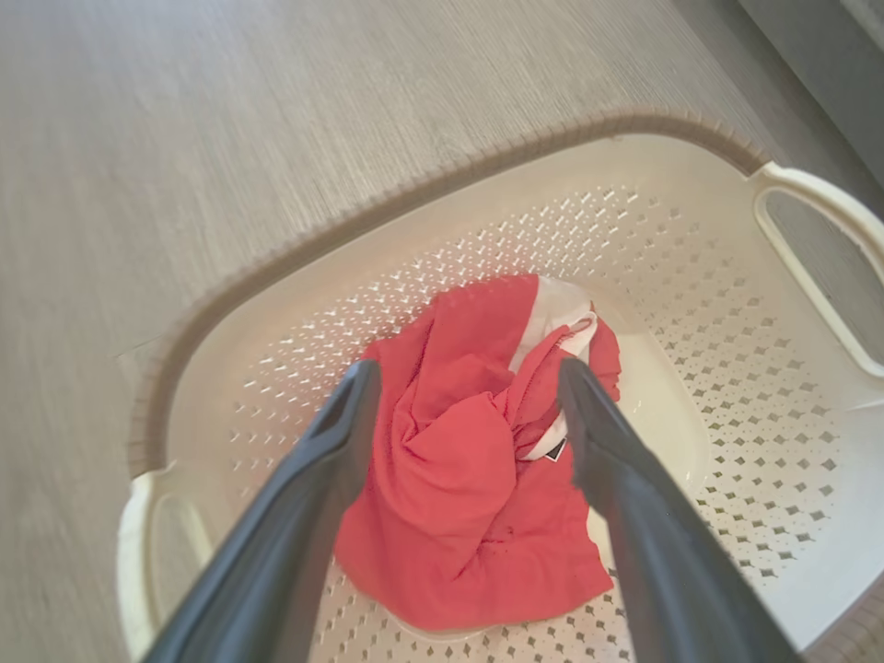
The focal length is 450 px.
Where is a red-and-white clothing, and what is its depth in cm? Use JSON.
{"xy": [449, 516], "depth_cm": 25.0}
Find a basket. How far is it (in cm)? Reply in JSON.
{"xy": [818, 516], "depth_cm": 20.8}
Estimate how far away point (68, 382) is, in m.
0.31
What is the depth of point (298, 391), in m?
0.24
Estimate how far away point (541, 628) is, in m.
0.25
